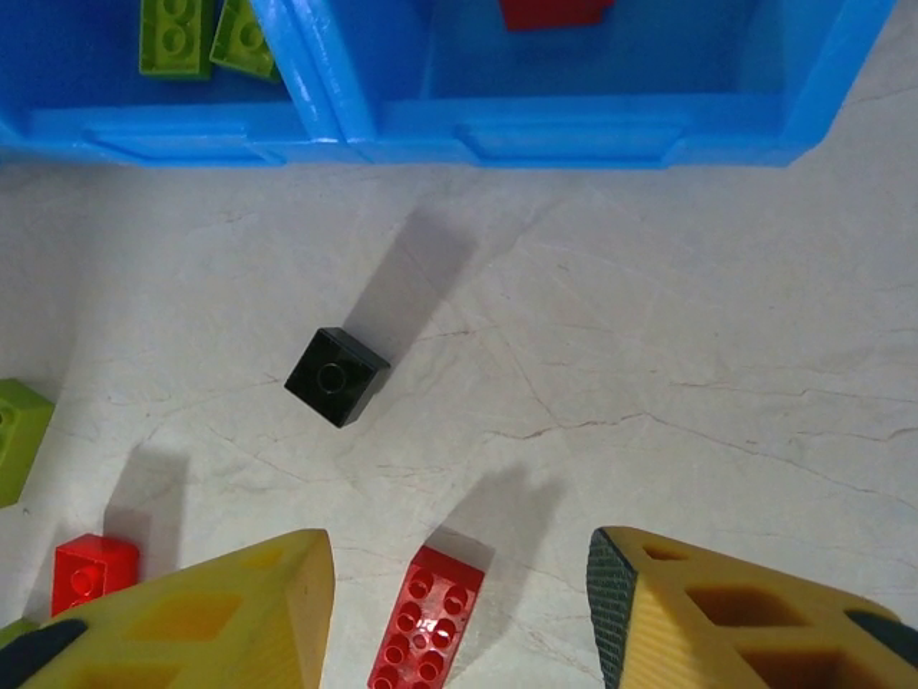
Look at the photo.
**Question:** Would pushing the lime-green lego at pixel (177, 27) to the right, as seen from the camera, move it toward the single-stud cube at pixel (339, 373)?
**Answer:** yes

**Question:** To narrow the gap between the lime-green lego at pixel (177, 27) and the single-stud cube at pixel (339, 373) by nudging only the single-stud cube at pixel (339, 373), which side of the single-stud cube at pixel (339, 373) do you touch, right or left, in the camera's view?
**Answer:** right

